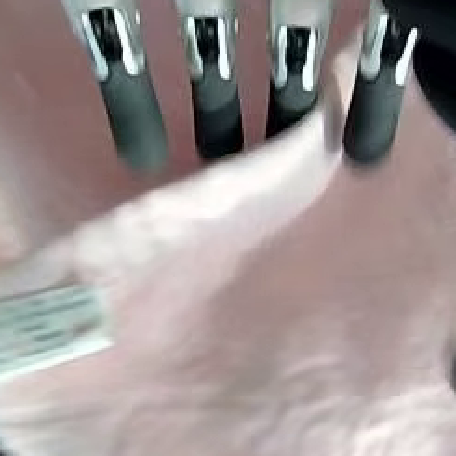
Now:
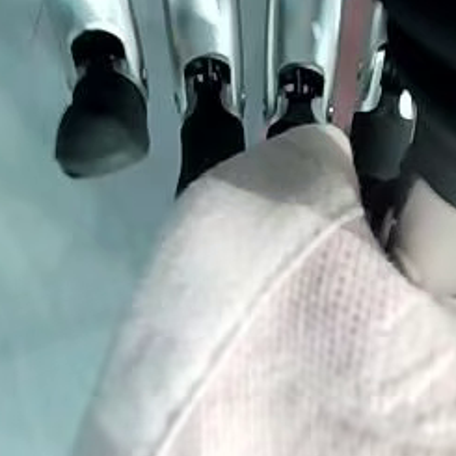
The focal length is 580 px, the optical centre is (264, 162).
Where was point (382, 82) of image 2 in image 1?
on the gripper
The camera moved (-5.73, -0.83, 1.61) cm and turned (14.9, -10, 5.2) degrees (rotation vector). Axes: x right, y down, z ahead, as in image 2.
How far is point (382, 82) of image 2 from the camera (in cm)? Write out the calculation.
Same point in image 1: it moves with the camera, so can't triangulate
Estimated depth ≈ 14.2 cm
